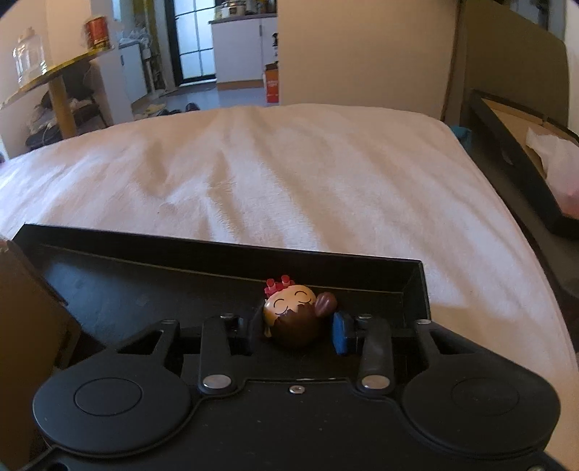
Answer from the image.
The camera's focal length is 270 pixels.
between the point at (x=336, y=25) and the point at (x=403, y=287) which is further from camera
the point at (x=336, y=25)
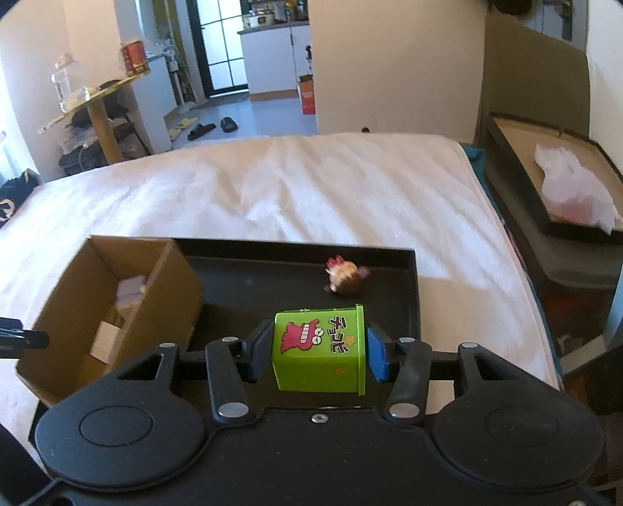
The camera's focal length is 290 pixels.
between the point at (x=215, y=296) and the point at (x=84, y=153) which is further from camera
the point at (x=84, y=153)
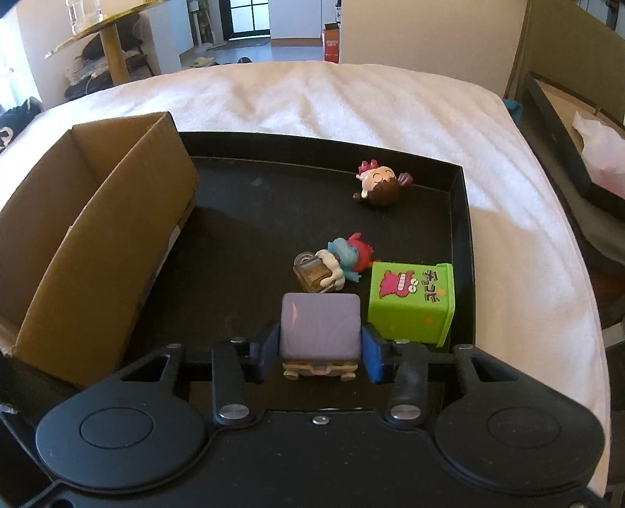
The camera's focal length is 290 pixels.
between the point at (x=384, y=258) and the point at (x=233, y=124) which is further from camera
the point at (x=233, y=124)
